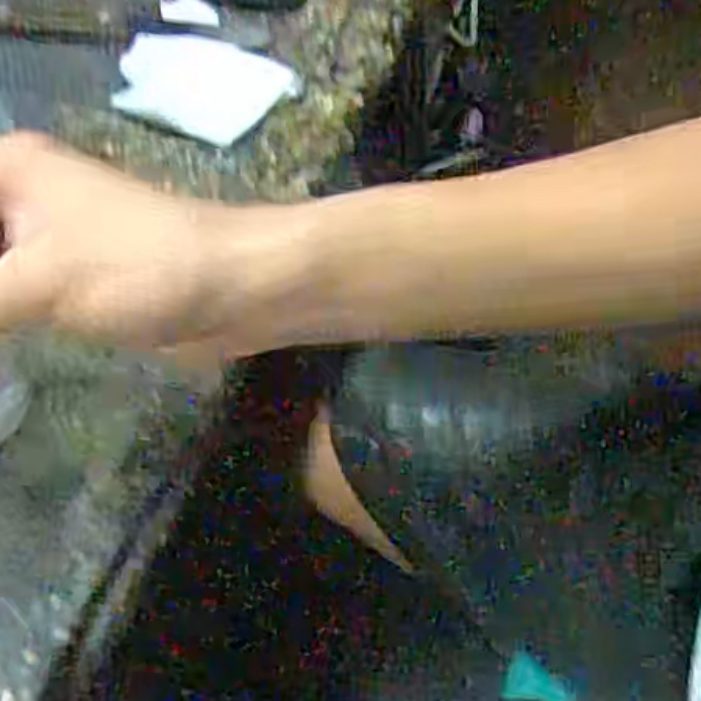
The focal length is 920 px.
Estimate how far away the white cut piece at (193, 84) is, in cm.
48.7
